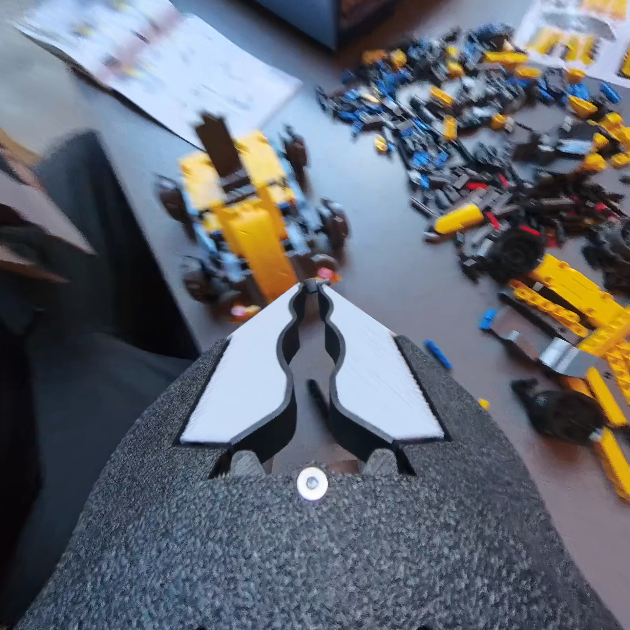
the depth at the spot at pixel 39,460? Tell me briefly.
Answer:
The spot at pixel 39,460 sits 10.0 inches from the camera.
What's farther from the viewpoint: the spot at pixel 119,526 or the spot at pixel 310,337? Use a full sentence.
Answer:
As for the spot at pixel 119,526 and the spot at pixel 310,337, the farther away is the spot at pixel 310,337.
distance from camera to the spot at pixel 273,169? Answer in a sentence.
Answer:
The distance between the camera and the spot at pixel 273,169 comes out to 7.8 inches.
